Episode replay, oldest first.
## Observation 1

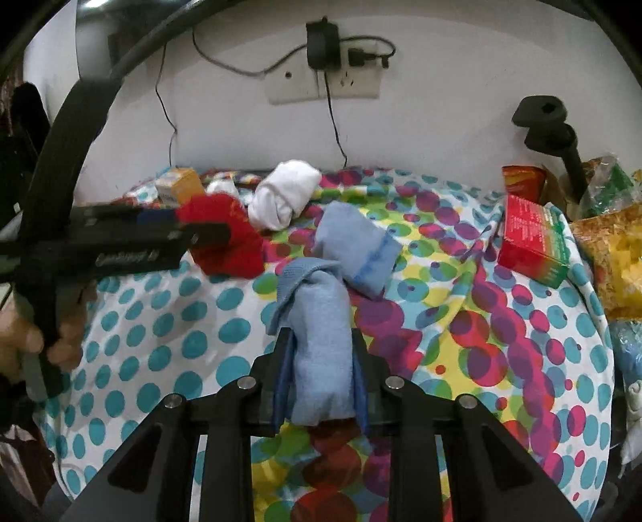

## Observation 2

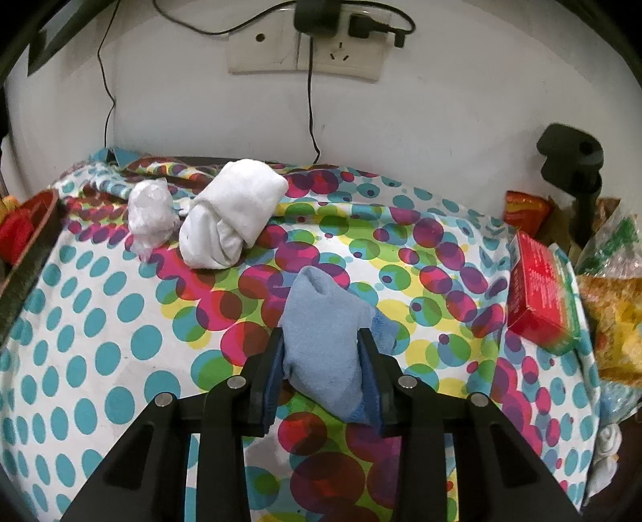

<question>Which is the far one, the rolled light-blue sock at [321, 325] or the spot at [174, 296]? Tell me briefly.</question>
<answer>The more distant is the spot at [174, 296].</answer>
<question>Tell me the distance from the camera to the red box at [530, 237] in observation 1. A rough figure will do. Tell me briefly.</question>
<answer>Close to 16 centimetres.</answer>
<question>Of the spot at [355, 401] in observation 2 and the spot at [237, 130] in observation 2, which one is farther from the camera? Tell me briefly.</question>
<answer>The more distant is the spot at [237, 130] in observation 2.</answer>
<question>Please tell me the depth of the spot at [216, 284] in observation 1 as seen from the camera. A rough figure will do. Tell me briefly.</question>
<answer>21 centimetres or so.</answer>
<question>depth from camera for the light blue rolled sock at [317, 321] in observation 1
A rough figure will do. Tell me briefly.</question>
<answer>Approximately 11 centimetres.</answer>
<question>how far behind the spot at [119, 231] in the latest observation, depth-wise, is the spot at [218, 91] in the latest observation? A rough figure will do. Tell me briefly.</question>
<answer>Looks like 4 centimetres.</answer>
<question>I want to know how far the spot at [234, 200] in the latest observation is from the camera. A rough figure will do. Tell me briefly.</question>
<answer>14 centimetres.</answer>
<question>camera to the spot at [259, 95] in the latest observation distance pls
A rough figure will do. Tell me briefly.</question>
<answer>I'd estimate 23 centimetres.</answer>
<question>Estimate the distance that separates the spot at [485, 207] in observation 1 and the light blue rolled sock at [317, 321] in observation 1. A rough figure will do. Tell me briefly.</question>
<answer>Approximately 27 centimetres.</answer>
